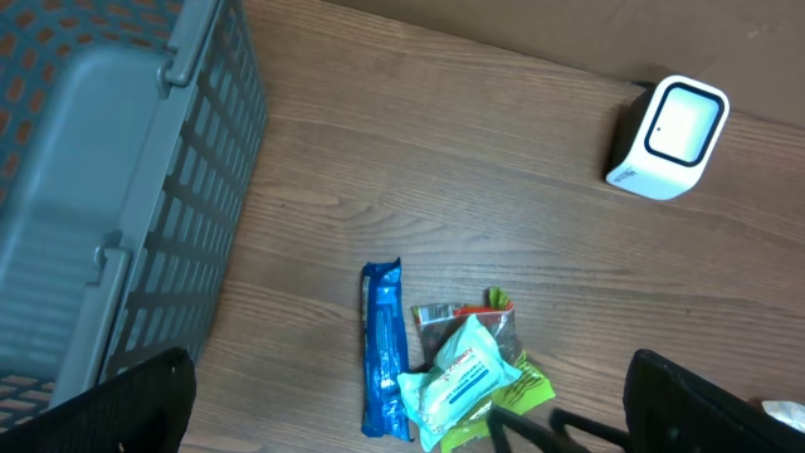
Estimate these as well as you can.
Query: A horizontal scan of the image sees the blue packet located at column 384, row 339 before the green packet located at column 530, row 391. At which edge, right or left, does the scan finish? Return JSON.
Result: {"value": "right"}
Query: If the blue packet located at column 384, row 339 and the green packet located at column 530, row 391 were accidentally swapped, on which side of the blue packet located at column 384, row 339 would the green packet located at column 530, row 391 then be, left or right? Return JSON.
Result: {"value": "left"}
